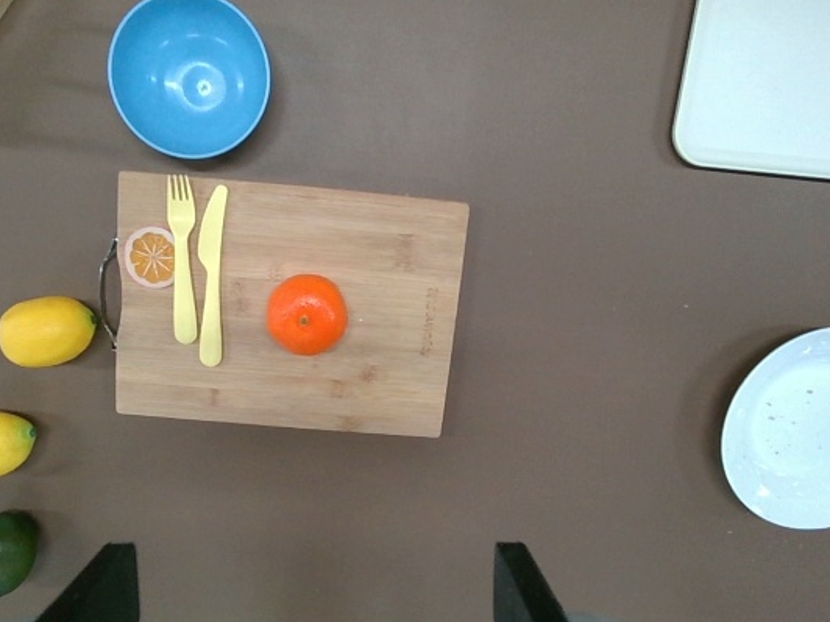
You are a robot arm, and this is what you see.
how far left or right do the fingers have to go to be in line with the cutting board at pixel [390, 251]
Approximately 43mm right.
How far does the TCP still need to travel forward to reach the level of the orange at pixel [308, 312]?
I'd say 374mm.
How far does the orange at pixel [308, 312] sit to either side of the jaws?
From here, 33mm left.
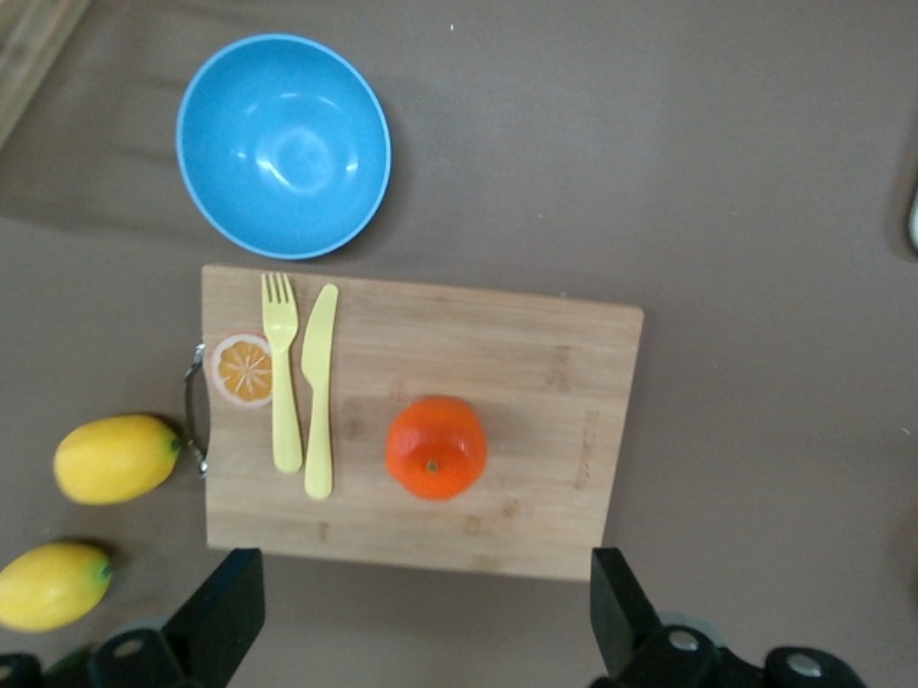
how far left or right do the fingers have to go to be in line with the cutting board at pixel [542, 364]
Approximately 71mm right.
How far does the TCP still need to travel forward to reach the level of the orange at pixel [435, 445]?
I'd say 218mm.
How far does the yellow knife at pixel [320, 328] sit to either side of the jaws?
From here, 98mm left.
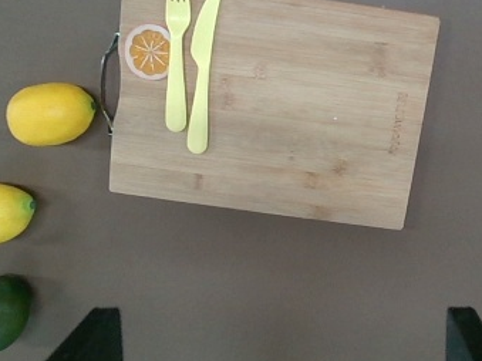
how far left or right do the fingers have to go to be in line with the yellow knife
Approximately 111mm left.
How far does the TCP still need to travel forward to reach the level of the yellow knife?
I'd say 418mm.
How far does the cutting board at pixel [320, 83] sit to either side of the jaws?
From here, 10mm right.
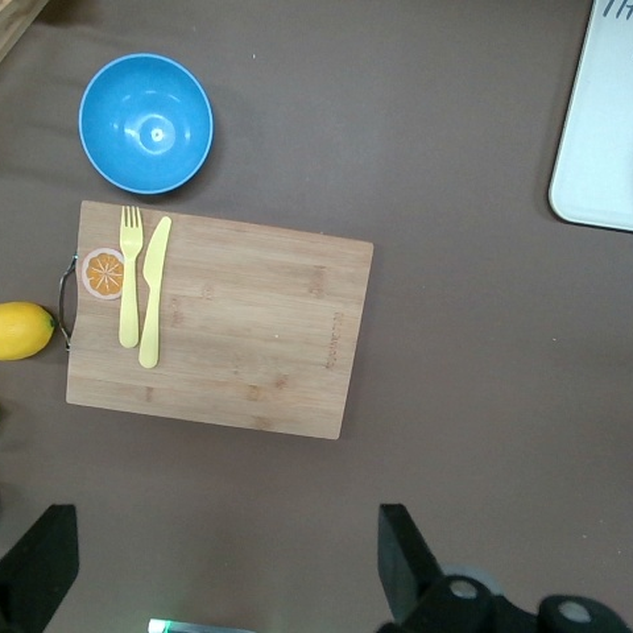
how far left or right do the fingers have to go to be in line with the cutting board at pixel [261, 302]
Approximately 10mm right.
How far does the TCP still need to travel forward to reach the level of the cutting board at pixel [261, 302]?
I'd say 429mm.
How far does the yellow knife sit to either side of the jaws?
From here, 112mm left.
